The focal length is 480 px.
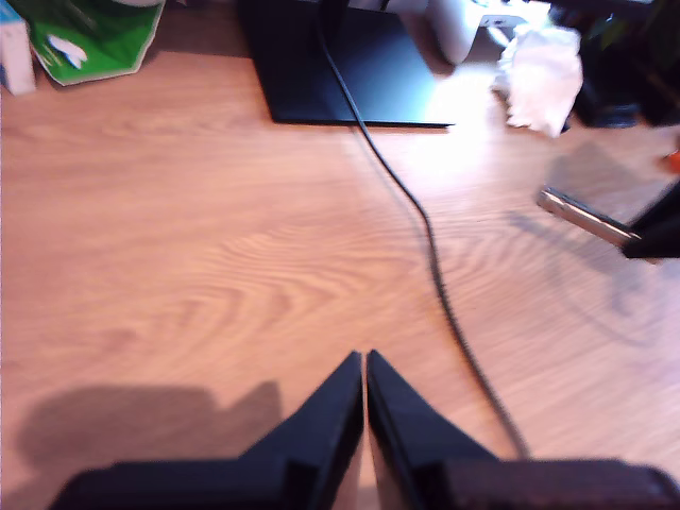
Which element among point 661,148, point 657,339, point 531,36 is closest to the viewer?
point 657,339

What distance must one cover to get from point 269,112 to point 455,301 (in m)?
0.215

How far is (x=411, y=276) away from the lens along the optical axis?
0.345m

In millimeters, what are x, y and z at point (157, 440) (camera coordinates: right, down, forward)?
(-95, 86, 235)

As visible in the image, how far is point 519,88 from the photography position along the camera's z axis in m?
0.503

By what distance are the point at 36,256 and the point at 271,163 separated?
16.7cm

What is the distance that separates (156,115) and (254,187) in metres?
0.093

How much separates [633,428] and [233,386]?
271 mm

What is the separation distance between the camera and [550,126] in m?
0.506

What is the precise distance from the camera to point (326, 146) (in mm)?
397

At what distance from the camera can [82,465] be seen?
0.721 feet

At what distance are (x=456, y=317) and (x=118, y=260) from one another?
0.221 metres

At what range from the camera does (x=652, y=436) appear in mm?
332

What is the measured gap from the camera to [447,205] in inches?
15.81

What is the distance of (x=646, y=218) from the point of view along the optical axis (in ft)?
1.176

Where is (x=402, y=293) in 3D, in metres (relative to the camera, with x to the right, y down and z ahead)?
(0.035, 0.020, 0.334)

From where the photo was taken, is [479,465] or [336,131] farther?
[336,131]

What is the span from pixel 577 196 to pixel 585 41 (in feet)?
0.818

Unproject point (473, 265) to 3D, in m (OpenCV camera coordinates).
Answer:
(0.094, 0.000, 0.372)

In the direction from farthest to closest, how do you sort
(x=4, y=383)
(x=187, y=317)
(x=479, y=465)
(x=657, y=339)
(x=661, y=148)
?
(x=661, y=148) > (x=657, y=339) > (x=187, y=317) > (x=4, y=383) > (x=479, y=465)

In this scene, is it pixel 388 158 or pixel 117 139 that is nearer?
pixel 117 139

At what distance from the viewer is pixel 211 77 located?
40.1 cm

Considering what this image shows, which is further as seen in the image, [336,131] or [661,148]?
[661,148]
